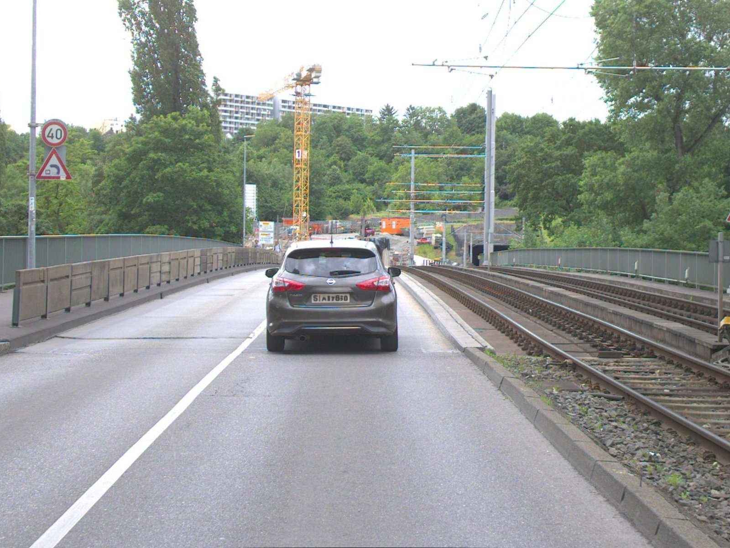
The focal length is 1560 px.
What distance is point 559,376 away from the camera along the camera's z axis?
17632 mm

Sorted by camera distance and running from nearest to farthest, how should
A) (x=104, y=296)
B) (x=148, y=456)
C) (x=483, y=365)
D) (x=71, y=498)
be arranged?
(x=71, y=498), (x=148, y=456), (x=483, y=365), (x=104, y=296)

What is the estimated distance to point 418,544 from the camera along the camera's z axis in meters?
8.04

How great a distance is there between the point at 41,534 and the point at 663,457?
16.0 ft

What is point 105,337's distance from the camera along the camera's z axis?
23.8 metres

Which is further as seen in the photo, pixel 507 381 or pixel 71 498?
pixel 507 381

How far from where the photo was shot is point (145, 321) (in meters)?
27.1

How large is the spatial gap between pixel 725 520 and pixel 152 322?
19207 millimetres

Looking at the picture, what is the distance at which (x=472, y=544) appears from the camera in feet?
26.4

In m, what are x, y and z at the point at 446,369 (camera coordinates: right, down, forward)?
(0.95, 1.11, 18.30)

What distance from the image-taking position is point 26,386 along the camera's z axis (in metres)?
16.3

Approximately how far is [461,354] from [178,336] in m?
5.15

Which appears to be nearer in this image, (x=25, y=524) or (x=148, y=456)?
(x=25, y=524)

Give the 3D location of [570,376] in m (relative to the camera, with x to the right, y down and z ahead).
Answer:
(2.32, 1.16, 17.72)

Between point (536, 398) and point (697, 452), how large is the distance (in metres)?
2.49

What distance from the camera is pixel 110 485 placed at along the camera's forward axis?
967 centimetres

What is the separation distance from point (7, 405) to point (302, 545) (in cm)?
714

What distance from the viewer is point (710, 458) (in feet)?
38.3

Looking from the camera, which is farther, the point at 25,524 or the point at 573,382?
the point at 573,382

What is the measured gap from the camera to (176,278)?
40.6m

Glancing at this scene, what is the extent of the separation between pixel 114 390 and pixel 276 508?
706cm

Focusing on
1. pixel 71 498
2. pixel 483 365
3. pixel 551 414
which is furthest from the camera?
pixel 483 365

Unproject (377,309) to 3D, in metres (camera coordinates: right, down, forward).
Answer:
(0.16, 0.45, 19.87)
